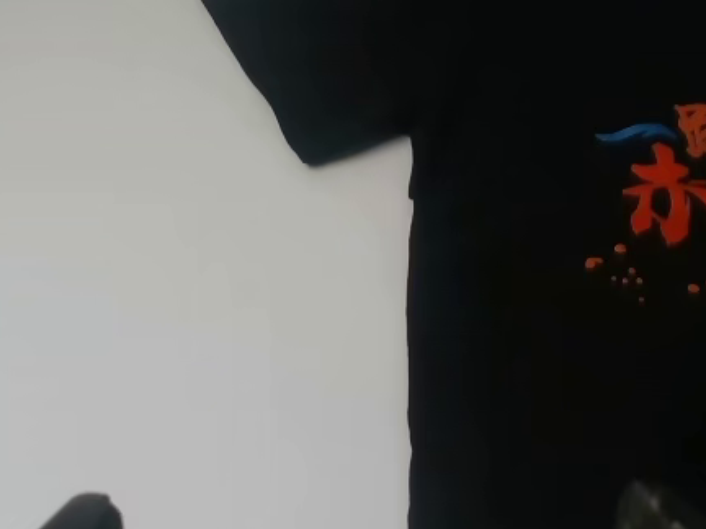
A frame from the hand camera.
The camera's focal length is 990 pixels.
Between point column 80, row 379 and point column 177, row 363, what's the distance? [centimetres] 4.3 centimetres
i need the depth for point column 378, row 260
[centimetres] 49.4 centimetres
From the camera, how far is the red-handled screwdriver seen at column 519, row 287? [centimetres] No red-handled screwdriver in view, so I can't say.
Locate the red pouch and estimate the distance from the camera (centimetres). I can't find the red pouch in this picture.
Give the pixel coordinates of the table. column 46, row 214
